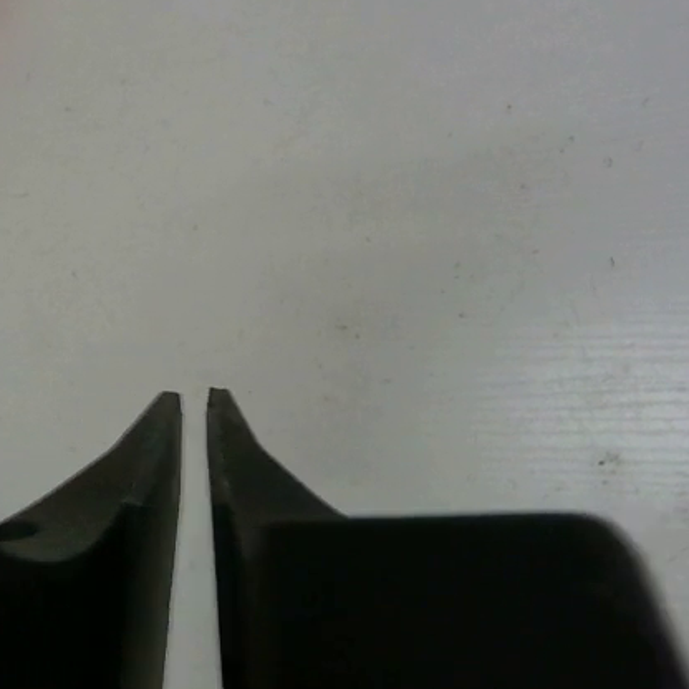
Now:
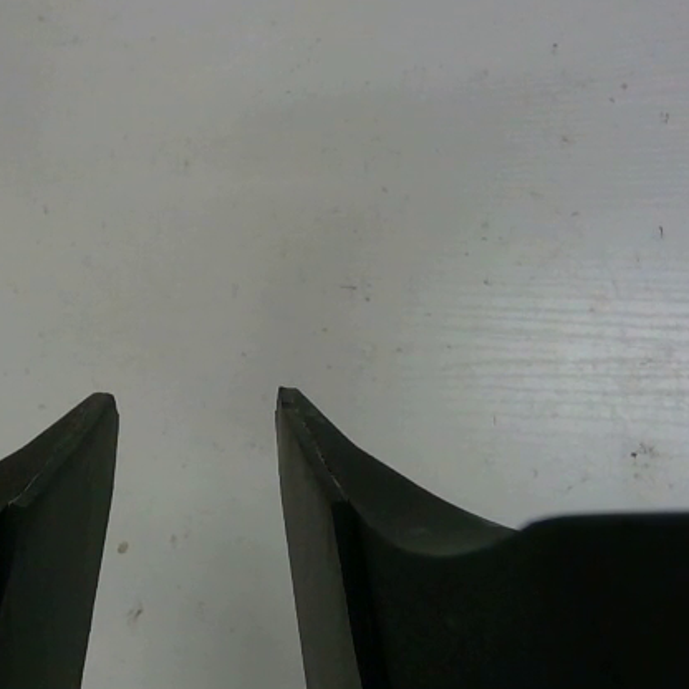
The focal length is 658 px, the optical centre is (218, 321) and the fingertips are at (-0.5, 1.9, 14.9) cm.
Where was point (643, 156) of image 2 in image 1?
[592, 197]
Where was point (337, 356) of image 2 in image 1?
[332, 389]
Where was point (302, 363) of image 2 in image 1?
[301, 397]
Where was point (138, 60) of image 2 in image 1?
[151, 140]
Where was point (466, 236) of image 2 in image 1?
[441, 275]
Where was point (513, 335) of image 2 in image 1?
[487, 361]
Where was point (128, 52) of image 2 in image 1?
[142, 134]
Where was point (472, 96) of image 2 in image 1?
[442, 154]
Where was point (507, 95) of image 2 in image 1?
[472, 151]
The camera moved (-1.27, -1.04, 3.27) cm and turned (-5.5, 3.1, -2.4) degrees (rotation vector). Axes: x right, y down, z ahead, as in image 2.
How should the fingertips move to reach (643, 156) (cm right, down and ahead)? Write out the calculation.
Match in image 1: (592, 197)
Lens distortion: small
With the camera's turn undone = (592, 197) rotated by (5.5, -3.1, 2.4) degrees = (560, 150)
Disparity in x = 560 - 643 = -83 px
Pixels from centre = 560 - 218 = 342 px
Depth = (focal length · move right - pixels from centre · move ahead) / disparity = (658 · (-1.27) - 342 · 3.27) / (-83) = (-835.66 - 1118.34) / (-83) = -1954 / (-83) = 23.5 cm
Right of the camera ≈ 15.4 cm
Down from the camera ≈ -6.0 cm
From the fingertips = (right, down, depth) - fingertips = (15.4, -6.0, 23.5) - (-0.5, 1.9, 14.9) = (15.9, -7.9, 8.6) cm
Between the fingers? no
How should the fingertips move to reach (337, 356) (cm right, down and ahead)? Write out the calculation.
Match in image 1: (332, 389)
Lens distortion: small
With the camera's turn undone = (332, 389) rotated by (5.5, -3.1, 2.4) degrees = (294, 329)
Disparity in x = 294 - 337 = -43 px
Pixels from centre = 294 - 218 = 76 px
Depth = (focal length · move right - pixels from centre · move ahead) / disparity = (658 · (-1.27) - 76 · 3.27) / (-43) = (-835.66 - 248.52) / (-43) = -1084.18 / (-43) = 25.2 cm
Right of the camera = (x - centre x) · depth / focal length = (337 - 218) · 25.2 / 658 = 4.6 cm
Down from the camera = (y - centre y) · depth / focal length = (356 - 321) · 25.2 / 658 = 1.3 cm
From the fingertips = (right, down, depth) - fingertips = (4.6, 1.3, 25.2) - (-0.5, 1.9, 14.9) = (5.1, -0.6, 10.3) cm
Between the fingers? no
